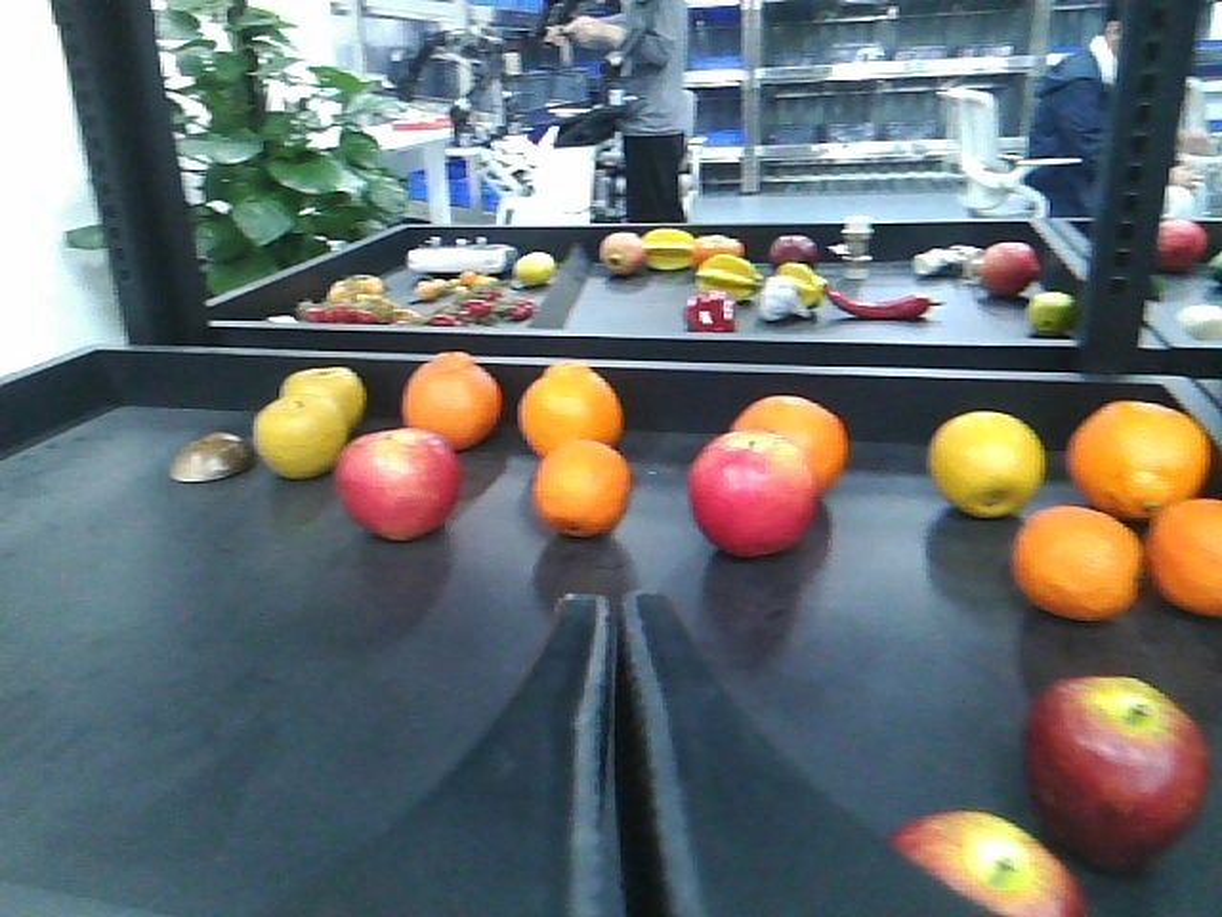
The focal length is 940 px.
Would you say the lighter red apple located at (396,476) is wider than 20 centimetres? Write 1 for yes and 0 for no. 0
